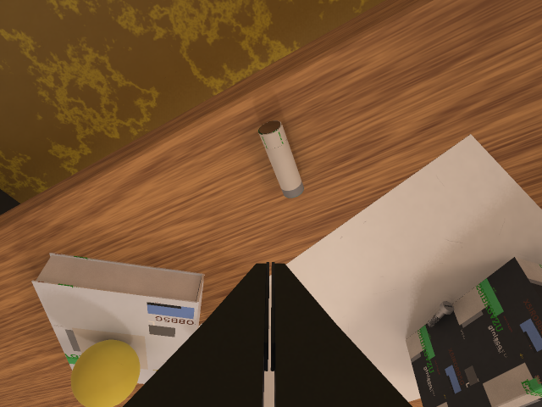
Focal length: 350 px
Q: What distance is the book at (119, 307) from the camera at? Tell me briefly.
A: It's 0.294 meters away.
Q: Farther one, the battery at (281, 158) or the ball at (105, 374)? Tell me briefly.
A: The farther one is the ball.
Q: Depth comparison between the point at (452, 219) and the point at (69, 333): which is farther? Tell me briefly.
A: The point at (69, 333) is deeper.
